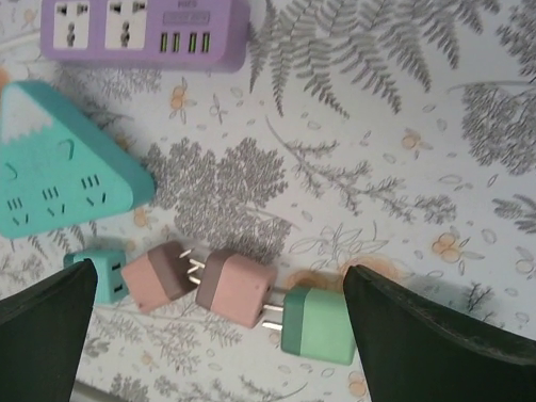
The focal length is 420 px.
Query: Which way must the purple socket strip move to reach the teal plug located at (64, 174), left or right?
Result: left
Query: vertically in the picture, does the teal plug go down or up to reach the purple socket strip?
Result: up
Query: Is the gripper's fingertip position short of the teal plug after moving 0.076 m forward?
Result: yep
